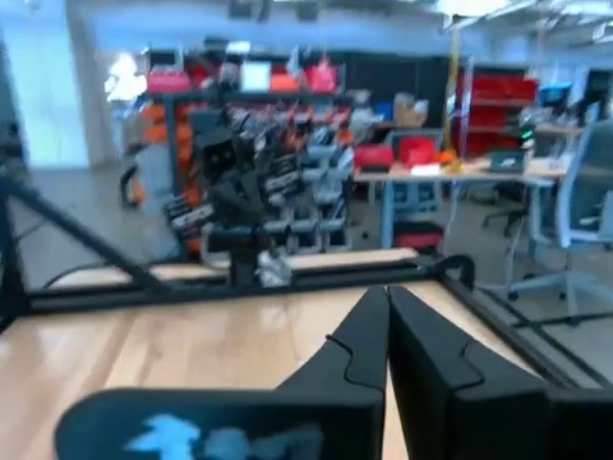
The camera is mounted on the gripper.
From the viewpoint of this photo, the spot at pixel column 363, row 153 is 8.0 ft away.
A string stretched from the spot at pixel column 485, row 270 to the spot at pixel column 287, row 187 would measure 8.5 ft.
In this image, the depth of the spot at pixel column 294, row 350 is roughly 1.9 ft.
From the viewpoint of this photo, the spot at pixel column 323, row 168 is 7.4 ft away.
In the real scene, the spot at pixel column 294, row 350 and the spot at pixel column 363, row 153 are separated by 6.6 ft, point to point.
